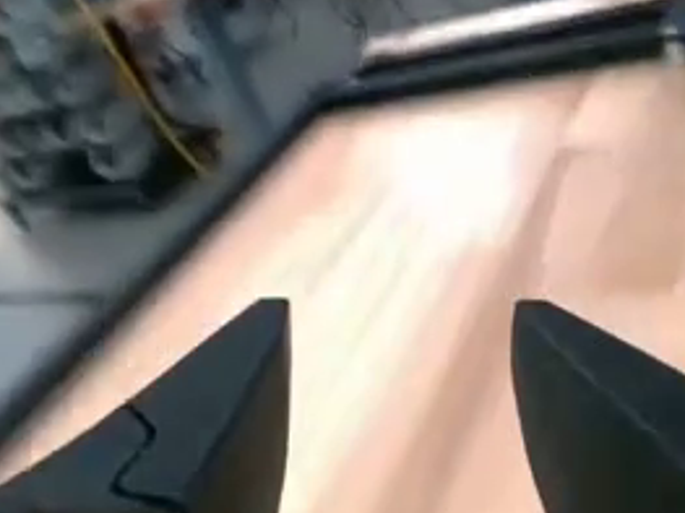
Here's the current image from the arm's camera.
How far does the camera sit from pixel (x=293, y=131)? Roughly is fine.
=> 0.8m
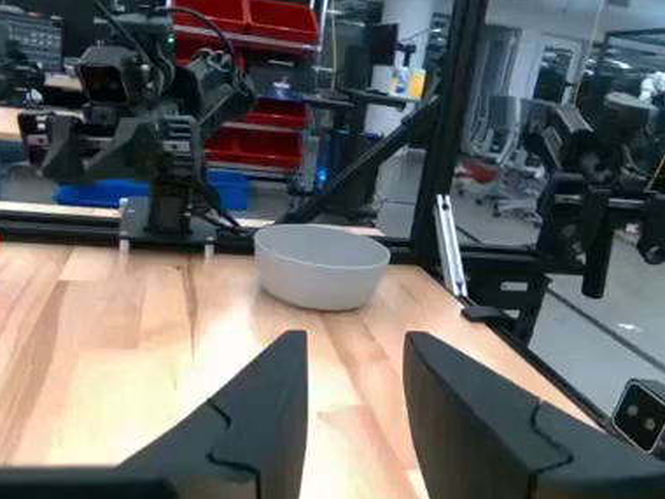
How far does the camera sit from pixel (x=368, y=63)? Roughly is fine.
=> 4.5m
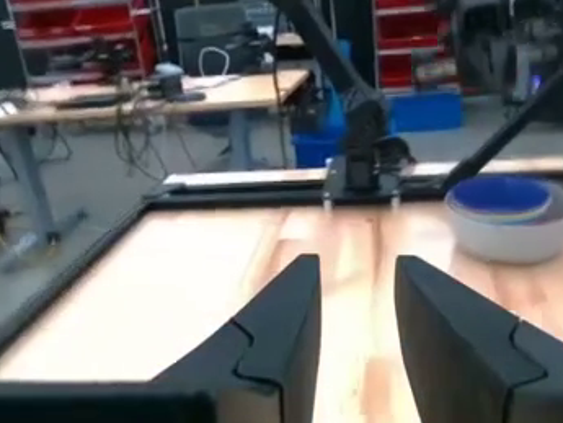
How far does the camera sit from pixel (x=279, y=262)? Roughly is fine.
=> 0.7m
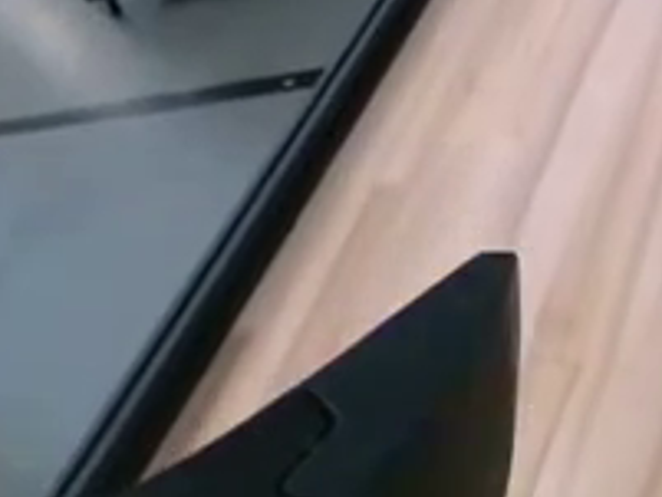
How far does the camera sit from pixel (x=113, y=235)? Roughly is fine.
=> 3.1m
